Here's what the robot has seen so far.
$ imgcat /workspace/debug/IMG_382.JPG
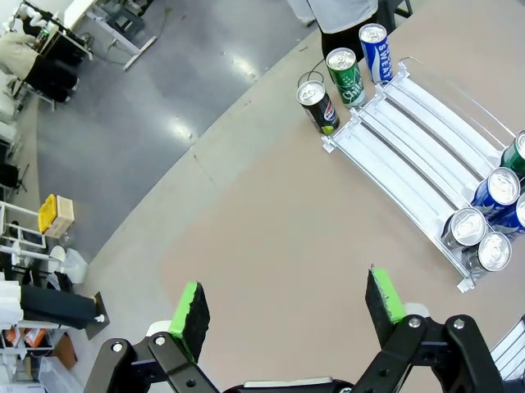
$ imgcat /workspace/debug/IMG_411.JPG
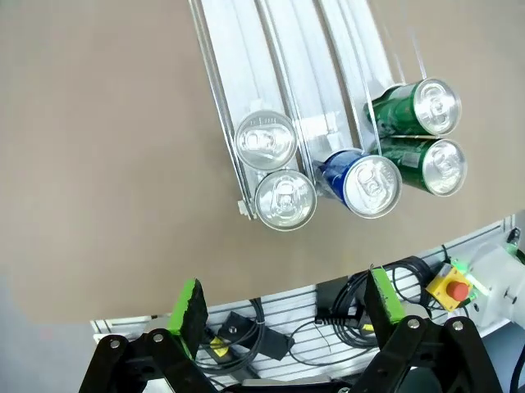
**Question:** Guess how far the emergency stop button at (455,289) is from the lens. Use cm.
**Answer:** 46.5 cm

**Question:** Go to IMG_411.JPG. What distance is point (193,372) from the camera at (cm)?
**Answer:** 8.5 cm

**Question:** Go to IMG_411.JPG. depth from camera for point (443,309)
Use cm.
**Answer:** 54.3 cm

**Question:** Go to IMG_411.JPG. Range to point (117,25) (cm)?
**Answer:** 32.3 cm

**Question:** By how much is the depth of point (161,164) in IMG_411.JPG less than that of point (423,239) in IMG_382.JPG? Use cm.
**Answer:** 8.9 cm

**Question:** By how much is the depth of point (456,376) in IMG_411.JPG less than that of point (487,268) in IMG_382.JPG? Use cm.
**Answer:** 21.9 cm

